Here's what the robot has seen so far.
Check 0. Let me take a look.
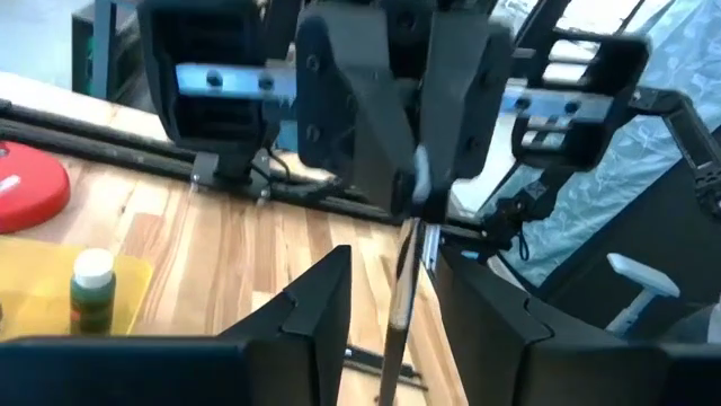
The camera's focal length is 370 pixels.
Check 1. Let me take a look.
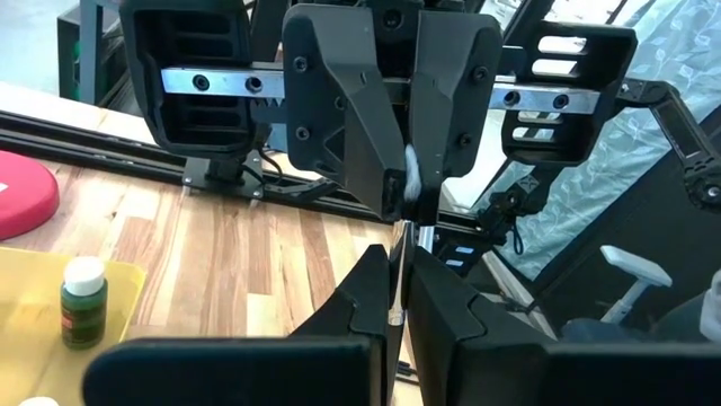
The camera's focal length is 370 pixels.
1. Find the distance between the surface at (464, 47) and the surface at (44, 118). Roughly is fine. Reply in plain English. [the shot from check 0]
66 centimetres
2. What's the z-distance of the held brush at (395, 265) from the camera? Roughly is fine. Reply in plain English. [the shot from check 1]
The depth is 9 centimetres.
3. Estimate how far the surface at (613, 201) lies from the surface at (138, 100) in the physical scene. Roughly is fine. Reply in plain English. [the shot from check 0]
About 264 centimetres, straight-line.
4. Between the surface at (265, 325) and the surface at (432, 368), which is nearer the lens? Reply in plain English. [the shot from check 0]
Should be the surface at (265, 325).
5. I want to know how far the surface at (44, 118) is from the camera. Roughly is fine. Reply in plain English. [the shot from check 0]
Depth: 54 centimetres.
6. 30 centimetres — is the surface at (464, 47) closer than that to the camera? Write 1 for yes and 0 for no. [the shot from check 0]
1
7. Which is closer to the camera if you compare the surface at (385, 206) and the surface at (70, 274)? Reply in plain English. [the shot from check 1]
The surface at (385, 206), by the look of it.
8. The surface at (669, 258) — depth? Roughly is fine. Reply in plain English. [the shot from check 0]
167 centimetres or so.
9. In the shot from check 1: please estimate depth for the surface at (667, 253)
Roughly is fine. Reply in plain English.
It's 167 centimetres away.
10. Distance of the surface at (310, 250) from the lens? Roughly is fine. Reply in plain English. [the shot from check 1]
Roughly 59 centimetres.
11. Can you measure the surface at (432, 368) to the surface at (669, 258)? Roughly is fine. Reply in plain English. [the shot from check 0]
The distance is about 176 centimetres.
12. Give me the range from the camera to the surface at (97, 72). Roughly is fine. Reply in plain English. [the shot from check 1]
Estimated at 146 centimetres.
